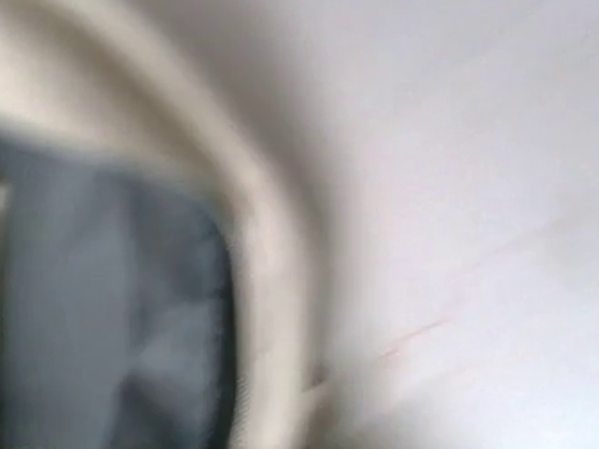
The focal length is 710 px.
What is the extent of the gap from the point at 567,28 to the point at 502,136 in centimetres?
2.9

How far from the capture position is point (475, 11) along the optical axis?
0.568 ft

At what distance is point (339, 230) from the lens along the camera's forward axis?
0.203 meters

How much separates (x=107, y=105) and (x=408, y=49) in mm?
78

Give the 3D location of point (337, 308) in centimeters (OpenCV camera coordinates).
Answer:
(1.1, 2.5, 20.7)

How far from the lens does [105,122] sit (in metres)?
0.178

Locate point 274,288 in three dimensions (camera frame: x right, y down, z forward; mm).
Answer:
(-7, 18, 198)

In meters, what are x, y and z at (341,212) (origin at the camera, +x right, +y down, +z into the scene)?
(0.012, -0.003, 0.202)

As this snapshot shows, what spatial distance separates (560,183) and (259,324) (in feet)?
0.287

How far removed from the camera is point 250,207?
0.194 meters

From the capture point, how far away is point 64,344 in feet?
0.855

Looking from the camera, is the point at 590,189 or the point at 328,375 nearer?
the point at 590,189

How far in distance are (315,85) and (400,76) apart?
0.026m

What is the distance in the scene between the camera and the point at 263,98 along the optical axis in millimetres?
212

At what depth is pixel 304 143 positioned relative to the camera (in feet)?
0.673

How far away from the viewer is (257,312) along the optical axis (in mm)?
198

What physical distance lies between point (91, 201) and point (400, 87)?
0.381 feet

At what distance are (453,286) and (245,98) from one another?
0.084 m

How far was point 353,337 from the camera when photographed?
205 mm
